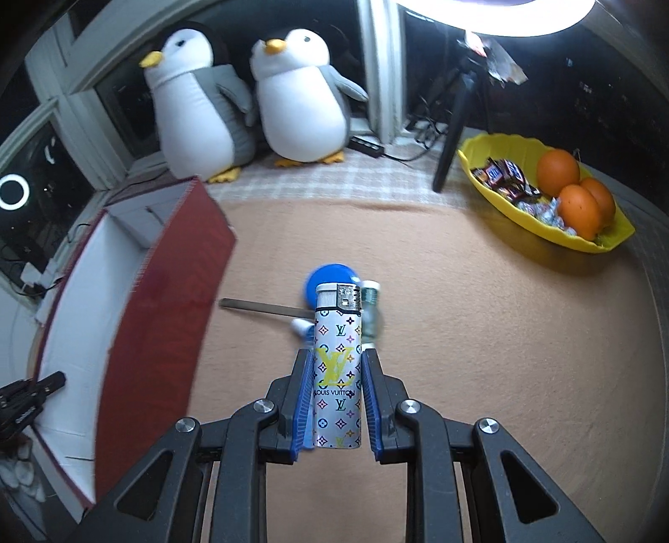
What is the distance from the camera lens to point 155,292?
17.0 centimetres

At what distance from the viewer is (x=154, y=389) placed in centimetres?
15.7

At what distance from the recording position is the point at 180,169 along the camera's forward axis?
356 millimetres

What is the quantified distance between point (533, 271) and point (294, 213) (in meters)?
0.29

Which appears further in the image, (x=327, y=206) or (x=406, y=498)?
(x=327, y=206)

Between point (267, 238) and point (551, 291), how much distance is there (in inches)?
12.90

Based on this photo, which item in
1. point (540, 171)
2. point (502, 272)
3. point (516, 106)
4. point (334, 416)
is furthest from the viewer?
point (516, 106)

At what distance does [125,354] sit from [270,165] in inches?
13.44

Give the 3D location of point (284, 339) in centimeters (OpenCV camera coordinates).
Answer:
(-4.5, 6.0, 22.3)

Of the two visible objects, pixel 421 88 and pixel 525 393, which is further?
pixel 421 88

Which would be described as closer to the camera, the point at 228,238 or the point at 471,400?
the point at 471,400

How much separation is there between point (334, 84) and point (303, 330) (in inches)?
11.94

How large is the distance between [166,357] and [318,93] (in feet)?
1.10

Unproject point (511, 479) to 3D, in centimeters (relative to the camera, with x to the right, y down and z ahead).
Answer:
(5.0, 5.7, 4.2)

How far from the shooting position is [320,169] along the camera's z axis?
35.7 cm

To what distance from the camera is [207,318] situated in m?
0.24

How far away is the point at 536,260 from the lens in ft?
0.76

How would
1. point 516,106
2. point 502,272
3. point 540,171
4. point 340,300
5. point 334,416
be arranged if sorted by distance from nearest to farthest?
point 334,416
point 340,300
point 502,272
point 540,171
point 516,106

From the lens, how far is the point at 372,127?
1.252ft

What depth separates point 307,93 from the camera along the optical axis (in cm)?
27.3

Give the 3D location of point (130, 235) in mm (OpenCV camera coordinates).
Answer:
(-301, -59, 297)

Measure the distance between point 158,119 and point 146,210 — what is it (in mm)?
191

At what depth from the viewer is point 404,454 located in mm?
60
